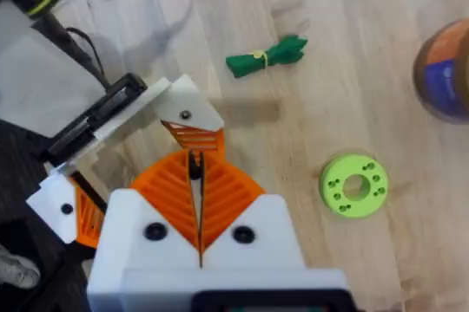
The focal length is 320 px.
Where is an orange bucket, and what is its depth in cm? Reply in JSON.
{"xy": [445, 69], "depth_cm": 36.6}
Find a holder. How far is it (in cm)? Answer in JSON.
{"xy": [358, 207], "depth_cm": 43.5}
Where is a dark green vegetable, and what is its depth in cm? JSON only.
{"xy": [265, 54], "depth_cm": 40.2}
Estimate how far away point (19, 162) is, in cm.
133.3
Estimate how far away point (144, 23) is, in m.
0.419
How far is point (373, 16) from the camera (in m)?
0.418
